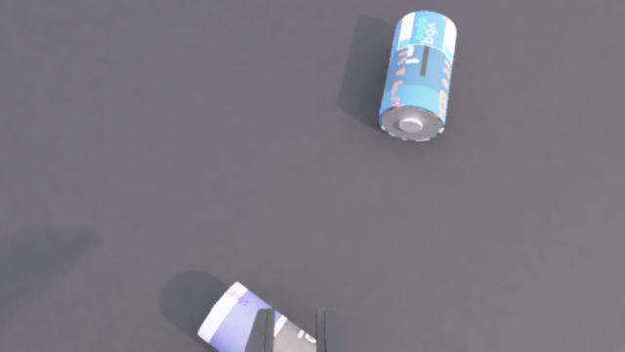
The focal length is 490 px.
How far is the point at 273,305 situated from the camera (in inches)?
8.66

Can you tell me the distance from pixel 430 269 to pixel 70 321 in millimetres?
163

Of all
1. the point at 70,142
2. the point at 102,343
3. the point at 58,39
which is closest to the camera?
the point at 102,343

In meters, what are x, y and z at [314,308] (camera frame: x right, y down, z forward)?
(0.001, 0.060, 0.222)

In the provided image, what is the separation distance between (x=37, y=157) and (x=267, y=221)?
11.2cm

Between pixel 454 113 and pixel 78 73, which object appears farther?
pixel 454 113

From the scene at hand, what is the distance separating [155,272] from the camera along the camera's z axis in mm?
218

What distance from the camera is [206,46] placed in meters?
0.27

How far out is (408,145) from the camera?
10.34 inches

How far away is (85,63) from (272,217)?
5.04 inches

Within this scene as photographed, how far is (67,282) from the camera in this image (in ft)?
0.69

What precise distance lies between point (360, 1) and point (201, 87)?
11.3 centimetres

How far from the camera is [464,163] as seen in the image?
0.863ft

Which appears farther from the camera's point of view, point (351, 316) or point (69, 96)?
point (69, 96)

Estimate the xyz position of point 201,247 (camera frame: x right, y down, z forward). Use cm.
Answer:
(-5.1, 3.3, 22.6)

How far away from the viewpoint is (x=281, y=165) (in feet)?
0.81

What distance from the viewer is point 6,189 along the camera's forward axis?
0.22 m
